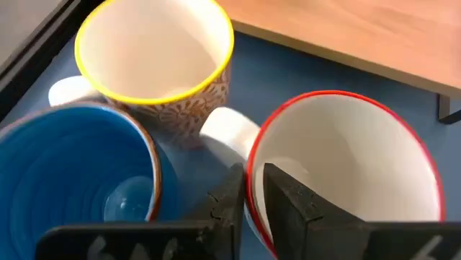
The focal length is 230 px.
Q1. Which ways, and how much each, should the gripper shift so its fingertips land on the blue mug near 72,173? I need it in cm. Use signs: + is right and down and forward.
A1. (-10.6, 1.5, 2.4)

